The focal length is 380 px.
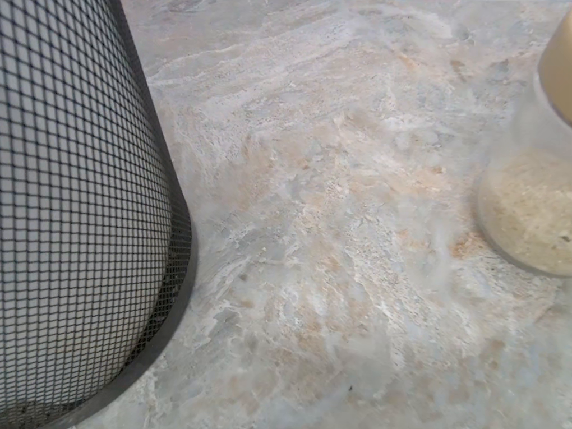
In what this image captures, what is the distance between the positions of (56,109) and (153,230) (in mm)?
81

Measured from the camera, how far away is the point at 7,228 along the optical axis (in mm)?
126

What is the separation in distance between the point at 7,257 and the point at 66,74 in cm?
6.1

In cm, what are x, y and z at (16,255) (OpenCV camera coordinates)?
(-9.1, 1.4, 13.1)

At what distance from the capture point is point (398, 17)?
404mm

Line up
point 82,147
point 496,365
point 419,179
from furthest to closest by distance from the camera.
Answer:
1. point 419,179
2. point 496,365
3. point 82,147

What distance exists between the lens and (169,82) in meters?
0.366

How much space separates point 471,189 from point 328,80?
0.520 feet

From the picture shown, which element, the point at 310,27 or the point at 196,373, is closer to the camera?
the point at 196,373

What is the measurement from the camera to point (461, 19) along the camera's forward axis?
39.3 cm

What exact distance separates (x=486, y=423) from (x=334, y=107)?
9.60 inches

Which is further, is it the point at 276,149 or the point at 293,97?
the point at 293,97

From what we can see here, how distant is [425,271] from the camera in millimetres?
228

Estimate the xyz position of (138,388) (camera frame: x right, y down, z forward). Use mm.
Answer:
(-80, 89, 199)

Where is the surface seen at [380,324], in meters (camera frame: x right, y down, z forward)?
(0.054, 0.060, 0.210)

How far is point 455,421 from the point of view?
0.576 feet

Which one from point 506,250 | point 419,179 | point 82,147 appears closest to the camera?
point 82,147

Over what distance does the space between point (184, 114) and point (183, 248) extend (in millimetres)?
144

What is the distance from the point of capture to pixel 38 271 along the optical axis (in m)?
0.139

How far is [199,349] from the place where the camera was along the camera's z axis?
21.1cm

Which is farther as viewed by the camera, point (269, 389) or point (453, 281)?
point (453, 281)

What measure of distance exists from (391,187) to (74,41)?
0.202m

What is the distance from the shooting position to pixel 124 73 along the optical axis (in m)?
0.169
